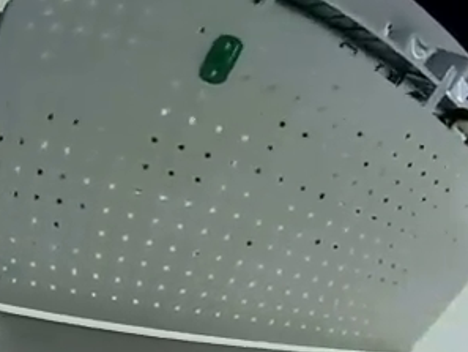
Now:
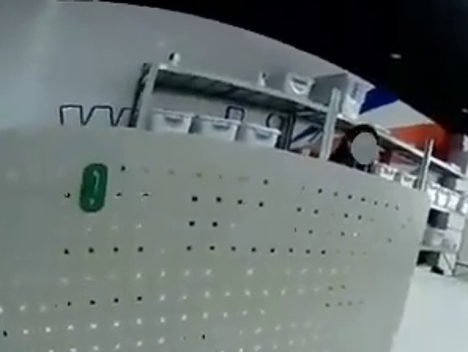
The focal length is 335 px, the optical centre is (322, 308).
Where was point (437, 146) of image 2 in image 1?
out of view
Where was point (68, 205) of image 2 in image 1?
[187, 68]
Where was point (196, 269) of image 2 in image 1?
[290, 180]
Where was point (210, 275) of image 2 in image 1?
[300, 192]
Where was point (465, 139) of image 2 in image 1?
out of view
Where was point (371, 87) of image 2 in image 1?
out of view
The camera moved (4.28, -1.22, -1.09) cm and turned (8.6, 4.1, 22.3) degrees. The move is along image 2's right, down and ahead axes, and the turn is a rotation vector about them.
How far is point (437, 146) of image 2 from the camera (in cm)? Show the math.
Same point in image 1: out of view, so can't triangulate
Depth ~ 427.9 cm
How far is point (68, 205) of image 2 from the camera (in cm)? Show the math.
Same point in image 1: (187, 68)
Lens distortion: too large to triangulate
Depth ~ 22.4 cm
